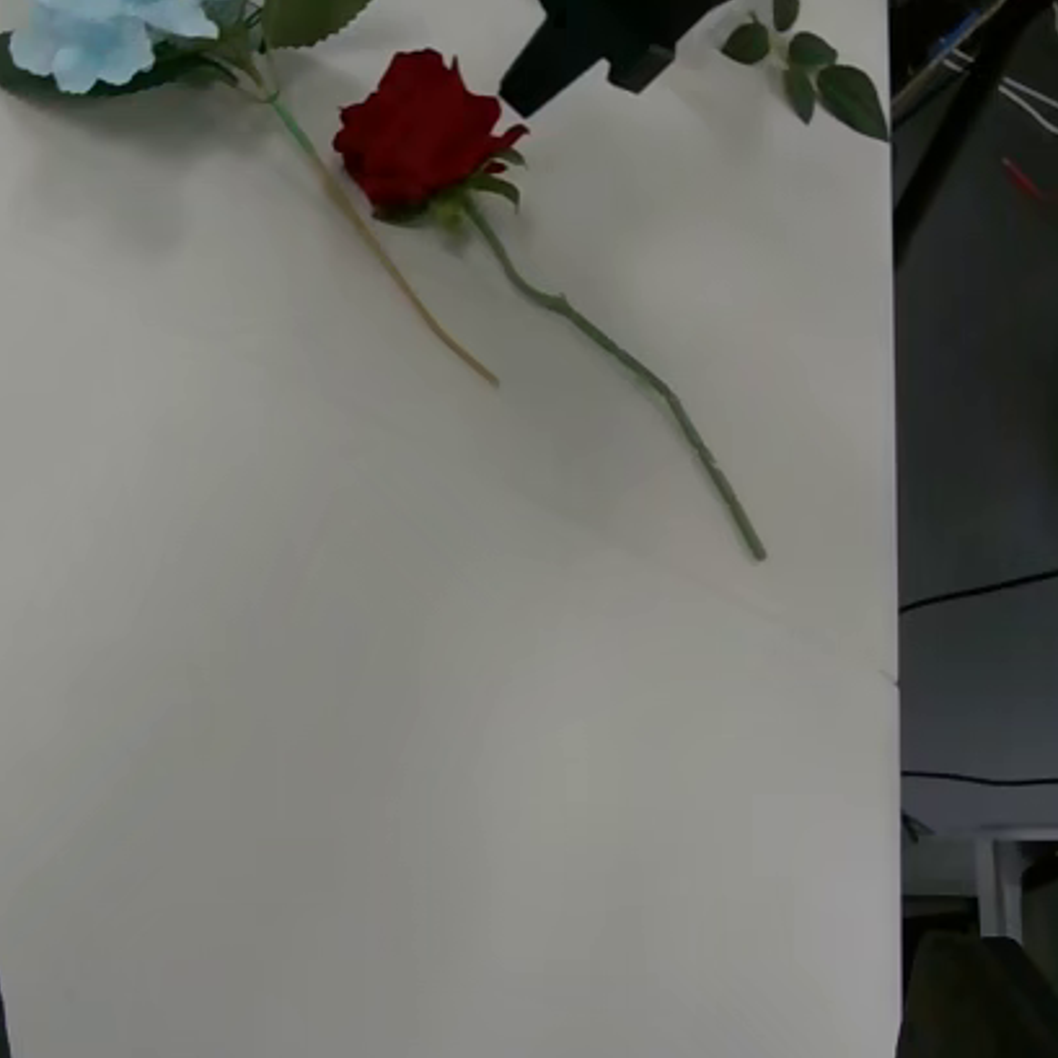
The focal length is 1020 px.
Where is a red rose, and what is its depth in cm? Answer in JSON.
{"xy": [422, 128], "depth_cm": 46.2}
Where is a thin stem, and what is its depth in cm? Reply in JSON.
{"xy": [477, 218], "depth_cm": 52.7}
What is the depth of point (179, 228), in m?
0.45
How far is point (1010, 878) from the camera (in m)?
0.67
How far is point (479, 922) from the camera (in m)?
0.35
